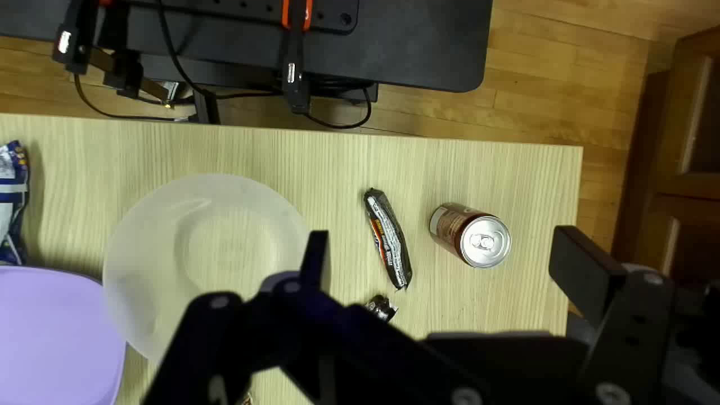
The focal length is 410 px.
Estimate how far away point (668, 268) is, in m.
1.106
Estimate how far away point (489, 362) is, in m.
0.086
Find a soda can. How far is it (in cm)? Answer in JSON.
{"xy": [468, 231], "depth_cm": 41.0}
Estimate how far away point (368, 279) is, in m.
0.506
